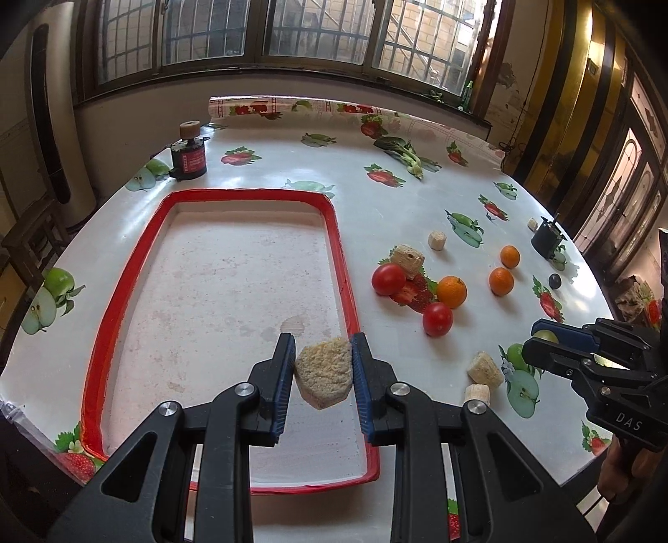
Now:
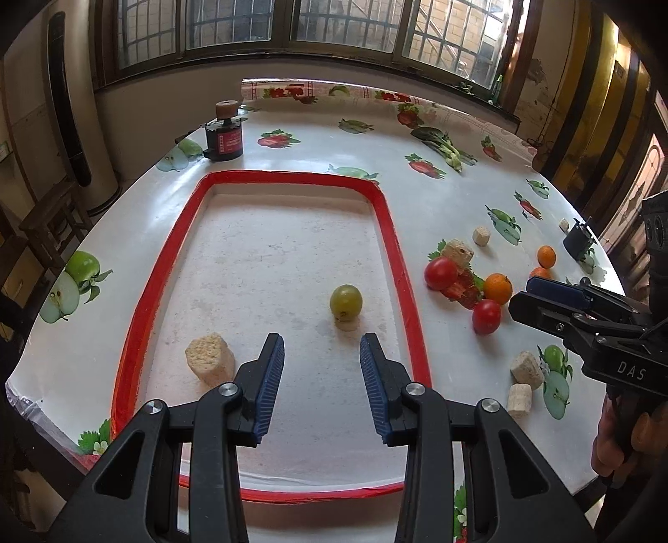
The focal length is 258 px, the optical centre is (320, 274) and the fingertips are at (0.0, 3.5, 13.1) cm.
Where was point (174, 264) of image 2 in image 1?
[137, 278]
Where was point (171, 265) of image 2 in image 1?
[135, 280]
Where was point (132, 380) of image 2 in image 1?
[100, 383]
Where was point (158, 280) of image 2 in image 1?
[122, 293]
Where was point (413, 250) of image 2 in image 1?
[363, 258]
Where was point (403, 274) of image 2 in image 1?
[345, 282]
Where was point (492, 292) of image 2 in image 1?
[445, 294]
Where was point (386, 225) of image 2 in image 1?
[333, 236]
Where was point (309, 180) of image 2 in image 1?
[264, 196]
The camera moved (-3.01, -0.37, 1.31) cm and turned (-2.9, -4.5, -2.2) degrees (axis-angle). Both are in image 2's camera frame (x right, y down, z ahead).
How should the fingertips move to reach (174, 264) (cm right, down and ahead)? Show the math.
In image 1: (137, 278)
Lens distortion: too large to triangulate
Estimated depth ~ 21.2 cm
Right of the camera ~ -13.6 cm
Down from the camera ~ -0.9 cm
Offset = (right, down, depth) - fingertips = (-13.6, -0.9, 21.2) - (0.0, 3.5, 13.1) = (-13.6, -4.4, 8.1) cm
Between the fingers? no
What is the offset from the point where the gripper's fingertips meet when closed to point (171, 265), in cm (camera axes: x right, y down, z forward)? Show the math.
In image 1: (135, 280)
Lens distortion: too large to triangulate
Estimated depth ~ 20.1 cm
Right of the camera ~ -13.2 cm
Down from the camera ~ -0.7 cm
Offset = (right, down, depth) - fingertips = (-13.2, -0.7, 20.1) - (0.0, 3.5, 13.1) = (-13.2, -4.2, 7.0) cm
Between the fingers? no
